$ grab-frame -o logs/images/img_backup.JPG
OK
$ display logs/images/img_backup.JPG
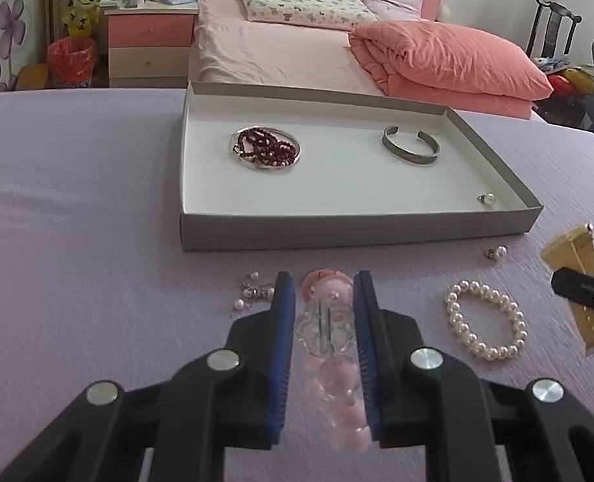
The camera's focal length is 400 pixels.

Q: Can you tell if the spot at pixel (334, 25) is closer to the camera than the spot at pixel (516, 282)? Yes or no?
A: no
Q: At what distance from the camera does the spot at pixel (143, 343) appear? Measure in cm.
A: 21.7 cm
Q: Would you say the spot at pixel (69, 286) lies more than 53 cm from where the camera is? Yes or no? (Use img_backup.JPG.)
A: no
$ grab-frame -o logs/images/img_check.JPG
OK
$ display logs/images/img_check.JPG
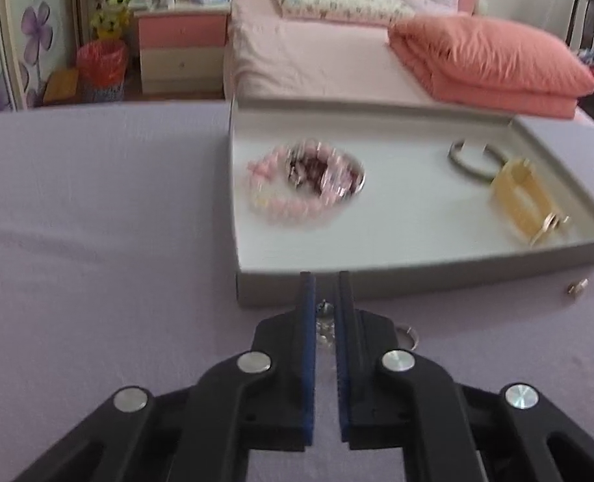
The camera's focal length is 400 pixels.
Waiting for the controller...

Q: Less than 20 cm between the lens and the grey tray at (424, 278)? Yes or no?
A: no
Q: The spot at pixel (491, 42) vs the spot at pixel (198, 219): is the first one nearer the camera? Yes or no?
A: no
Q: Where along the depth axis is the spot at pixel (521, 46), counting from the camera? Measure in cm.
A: 107.9 cm
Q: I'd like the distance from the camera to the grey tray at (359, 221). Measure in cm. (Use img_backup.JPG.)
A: 28.1 cm
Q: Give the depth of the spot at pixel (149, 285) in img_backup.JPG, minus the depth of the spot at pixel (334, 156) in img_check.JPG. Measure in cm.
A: -7.9 cm
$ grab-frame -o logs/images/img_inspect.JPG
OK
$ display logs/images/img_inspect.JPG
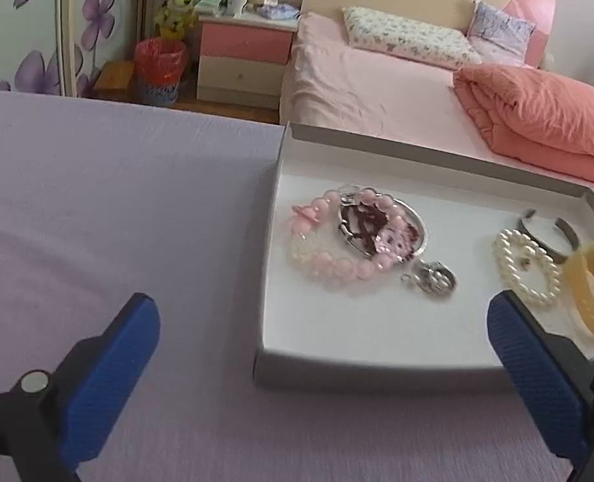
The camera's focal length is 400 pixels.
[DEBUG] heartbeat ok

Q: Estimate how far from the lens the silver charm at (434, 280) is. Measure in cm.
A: 25.5 cm
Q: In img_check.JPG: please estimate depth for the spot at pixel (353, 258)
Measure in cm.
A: 27.4 cm
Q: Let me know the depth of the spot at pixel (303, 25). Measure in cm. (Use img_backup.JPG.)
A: 168.3 cm
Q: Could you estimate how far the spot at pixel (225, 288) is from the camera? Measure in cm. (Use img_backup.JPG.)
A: 25.7 cm
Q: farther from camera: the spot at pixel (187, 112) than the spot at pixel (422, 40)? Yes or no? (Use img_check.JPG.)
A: no
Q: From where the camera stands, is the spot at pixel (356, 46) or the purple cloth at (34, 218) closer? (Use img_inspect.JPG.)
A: the purple cloth at (34, 218)
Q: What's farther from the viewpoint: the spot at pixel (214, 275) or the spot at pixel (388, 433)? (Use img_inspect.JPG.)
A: the spot at pixel (214, 275)
